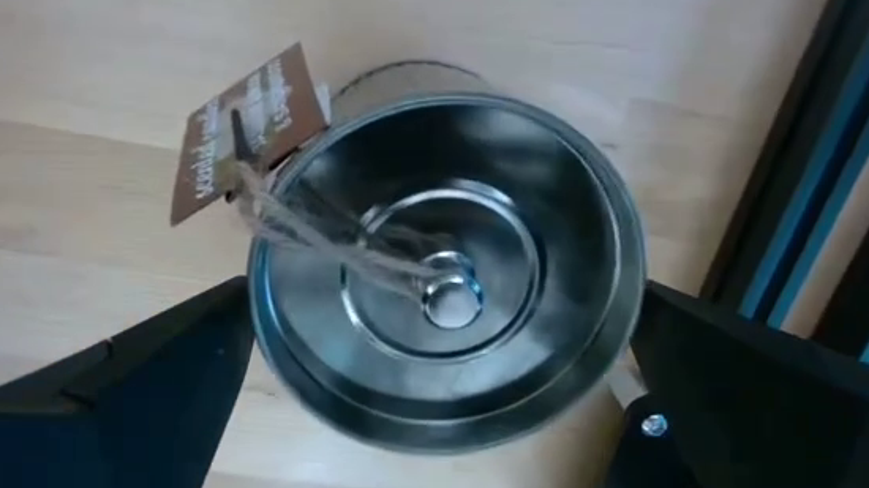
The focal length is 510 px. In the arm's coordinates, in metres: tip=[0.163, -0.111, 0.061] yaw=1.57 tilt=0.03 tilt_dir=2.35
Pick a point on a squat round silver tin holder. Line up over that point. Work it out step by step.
Squat round silver tin holder: pixel (447, 316)
Where the gripper would land: (449, 299)
Gap right in the image ≈ -0.002 m
Gap up in the image ≈ 0.004 m
Image right, in the arm's axes = (cos(yaw), sin(yaw)) = (cos(1.57), sin(1.57)) = (0.001, 1.000)
Image up, in the arm's axes = (-sin(yaw), cos(yaw)) = (-1.000, 0.001)
Move = gap right * image right + gap up * image up = -0.002 * (0.001, 1.000) + 0.004 * (-1.000, 0.001) = (-0.004, -0.002) m
New position = tip + move = (0.163, -0.111) + (-0.004, -0.002) = (0.159, -0.113) m
Length of the move = sqrt((-0.004)^2 + (-0.002)^2) = 0.004 m
Lined up to begin with (within 0.02 m)? 0.004 < 0.02, so yes
